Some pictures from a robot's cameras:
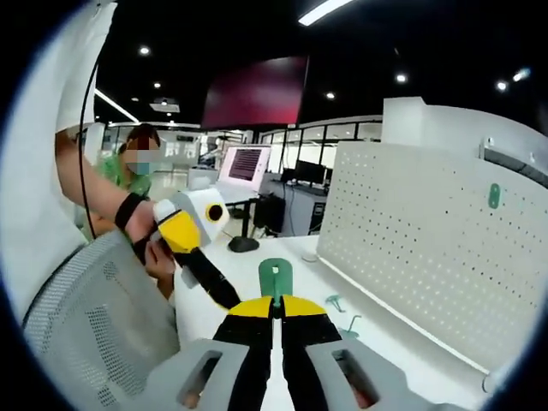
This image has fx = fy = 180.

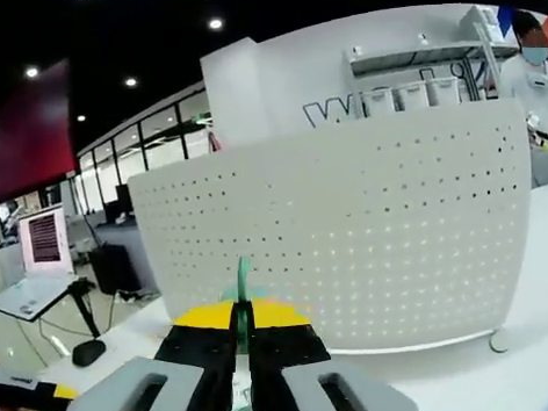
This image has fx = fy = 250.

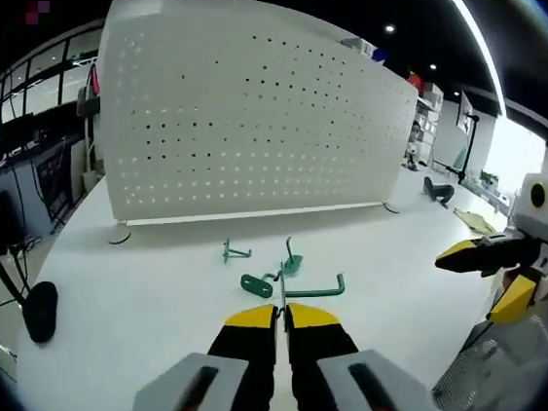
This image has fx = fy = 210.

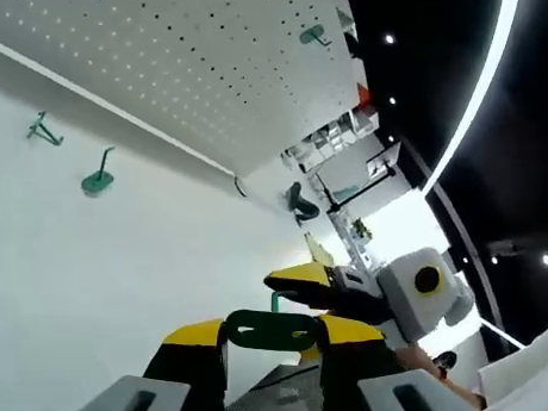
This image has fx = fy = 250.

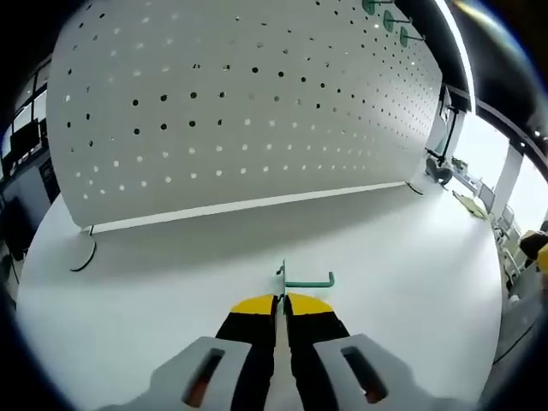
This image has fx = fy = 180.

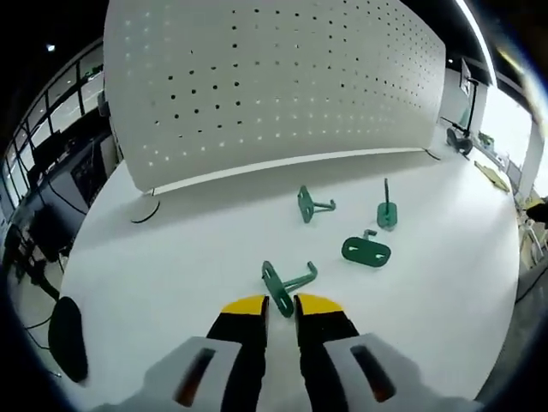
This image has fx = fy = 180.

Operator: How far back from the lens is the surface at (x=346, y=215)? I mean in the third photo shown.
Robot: around 0.476 m
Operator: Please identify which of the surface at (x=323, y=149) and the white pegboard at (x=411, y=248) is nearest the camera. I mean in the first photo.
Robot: the white pegboard at (x=411, y=248)
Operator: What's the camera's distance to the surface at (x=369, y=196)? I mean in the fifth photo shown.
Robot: around 0.302 m
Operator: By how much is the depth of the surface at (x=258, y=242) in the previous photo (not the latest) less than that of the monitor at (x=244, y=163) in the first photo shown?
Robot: 0.693 m
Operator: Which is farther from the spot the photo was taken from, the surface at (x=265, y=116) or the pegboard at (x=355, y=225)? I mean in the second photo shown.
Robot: the surface at (x=265, y=116)
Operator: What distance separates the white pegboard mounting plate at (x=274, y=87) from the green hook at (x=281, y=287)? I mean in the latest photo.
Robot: around 0.222 m
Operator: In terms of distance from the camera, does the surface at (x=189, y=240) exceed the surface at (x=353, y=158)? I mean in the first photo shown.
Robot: no
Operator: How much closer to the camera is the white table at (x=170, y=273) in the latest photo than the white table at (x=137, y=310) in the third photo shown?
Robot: 0.049 m
